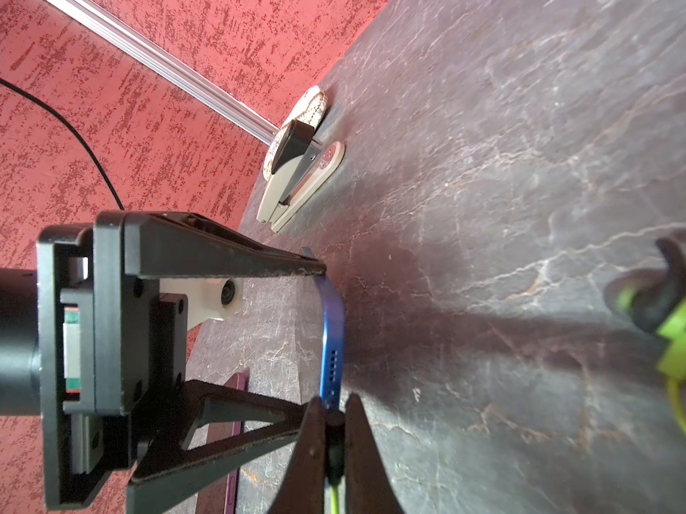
The camera's distance to the point at (598,456) comes out to 9.0 cm.
Judging by eye, the desk @ (502,178) is 15.0 cm from the camera.
Looking at the phone @ (331,329) and the black plug @ (333,438), the camera sits closer to the black plug.
The direct distance between the desk @ (502,178) and the phone @ (331,329) works out to 11.4 cm.
The segment joining the point at (167,125) and the black plug @ (333,438) has a length of 72.2 cm.
The camera sees the point at (429,266) at a depth of 16.6 cm.
